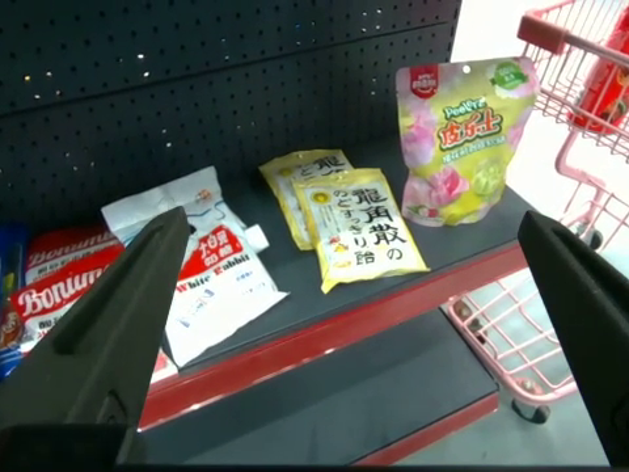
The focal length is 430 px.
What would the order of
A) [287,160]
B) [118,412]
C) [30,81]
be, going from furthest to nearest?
[287,160]
[30,81]
[118,412]

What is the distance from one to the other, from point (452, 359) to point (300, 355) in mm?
492

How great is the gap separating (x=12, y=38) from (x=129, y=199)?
194 mm

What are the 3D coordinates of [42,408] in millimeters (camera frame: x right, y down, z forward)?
(-42, 27, 67)

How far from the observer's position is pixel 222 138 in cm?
60.9

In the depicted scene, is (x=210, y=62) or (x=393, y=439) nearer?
(x=210, y=62)

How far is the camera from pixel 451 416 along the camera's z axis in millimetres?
805

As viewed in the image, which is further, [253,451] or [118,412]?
[253,451]

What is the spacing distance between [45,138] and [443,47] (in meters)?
0.567

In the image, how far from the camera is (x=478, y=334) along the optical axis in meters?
0.882

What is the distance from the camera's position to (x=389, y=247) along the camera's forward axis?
526mm

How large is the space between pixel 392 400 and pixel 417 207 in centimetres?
43.1

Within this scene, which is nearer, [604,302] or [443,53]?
[604,302]

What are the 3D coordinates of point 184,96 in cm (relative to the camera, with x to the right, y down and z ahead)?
(-16.6, -17.7, 55.0)

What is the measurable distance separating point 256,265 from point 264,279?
20 millimetres

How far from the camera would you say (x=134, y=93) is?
525 mm

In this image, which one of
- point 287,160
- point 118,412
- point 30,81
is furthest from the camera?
point 287,160

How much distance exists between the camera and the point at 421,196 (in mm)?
550

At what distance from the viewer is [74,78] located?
0.488 metres

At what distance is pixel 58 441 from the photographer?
0.200 ft

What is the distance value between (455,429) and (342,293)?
0.518m

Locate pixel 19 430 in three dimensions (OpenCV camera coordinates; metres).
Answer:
(-0.043, 0.028, 0.063)

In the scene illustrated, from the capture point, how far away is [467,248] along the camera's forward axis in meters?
0.548
